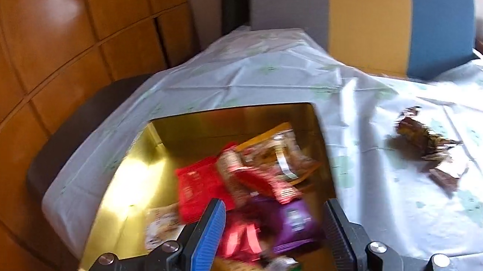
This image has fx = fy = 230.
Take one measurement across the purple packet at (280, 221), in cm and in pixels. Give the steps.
Real size ~ 4.4 cm
Edges: (266, 228), (308, 209)
Apparent size = sqrt((308 - 266)**2 + (228 - 209)**2) = 46 px
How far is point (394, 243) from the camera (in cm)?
20.1
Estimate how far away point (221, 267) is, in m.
0.19
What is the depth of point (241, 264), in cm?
18.5
